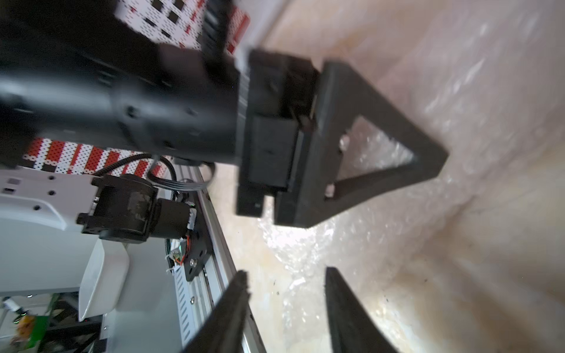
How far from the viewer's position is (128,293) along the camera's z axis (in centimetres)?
51.8

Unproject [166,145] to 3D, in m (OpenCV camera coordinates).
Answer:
(-0.064, -0.015, 0.109)

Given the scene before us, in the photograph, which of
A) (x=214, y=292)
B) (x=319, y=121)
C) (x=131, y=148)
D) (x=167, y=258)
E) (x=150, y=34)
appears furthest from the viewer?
(x=150, y=34)

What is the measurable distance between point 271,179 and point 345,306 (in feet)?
0.176

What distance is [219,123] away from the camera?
0.331ft

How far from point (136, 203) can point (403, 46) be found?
37.7 centimetres

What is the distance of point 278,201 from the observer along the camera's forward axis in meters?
0.095

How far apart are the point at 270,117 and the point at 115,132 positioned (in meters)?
0.087

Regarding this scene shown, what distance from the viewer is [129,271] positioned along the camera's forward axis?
0.559 metres

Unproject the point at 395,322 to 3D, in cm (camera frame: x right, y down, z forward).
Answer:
(7.7, 9.5, 13.5)

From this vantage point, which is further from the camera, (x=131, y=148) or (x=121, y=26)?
(x=131, y=148)

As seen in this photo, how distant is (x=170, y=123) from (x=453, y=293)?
18.6 cm

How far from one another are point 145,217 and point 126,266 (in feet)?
1.255

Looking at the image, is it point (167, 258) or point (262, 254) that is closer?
point (262, 254)

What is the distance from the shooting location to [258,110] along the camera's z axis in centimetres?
7.7

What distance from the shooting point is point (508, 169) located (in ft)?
0.394

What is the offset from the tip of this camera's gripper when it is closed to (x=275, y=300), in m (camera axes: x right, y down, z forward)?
(-0.009, 0.072, 0.110)

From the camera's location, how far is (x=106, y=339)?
1.731ft

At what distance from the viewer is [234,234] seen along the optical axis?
287 mm

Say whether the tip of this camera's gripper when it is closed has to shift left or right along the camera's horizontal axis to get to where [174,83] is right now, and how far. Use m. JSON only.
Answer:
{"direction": "left", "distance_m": 0.053}

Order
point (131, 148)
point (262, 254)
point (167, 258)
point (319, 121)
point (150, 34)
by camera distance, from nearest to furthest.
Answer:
point (319, 121)
point (131, 148)
point (262, 254)
point (167, 258)
point (150, 34)

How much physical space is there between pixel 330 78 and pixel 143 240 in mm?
343

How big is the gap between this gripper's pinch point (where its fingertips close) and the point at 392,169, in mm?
82

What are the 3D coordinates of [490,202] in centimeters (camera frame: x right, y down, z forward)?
(12.7, 1.7, 12.1)

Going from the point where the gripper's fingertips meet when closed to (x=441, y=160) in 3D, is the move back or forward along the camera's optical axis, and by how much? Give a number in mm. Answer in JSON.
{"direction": "forward", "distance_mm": 20}

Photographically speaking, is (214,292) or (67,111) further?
(214,292)

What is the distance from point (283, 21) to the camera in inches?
14.88
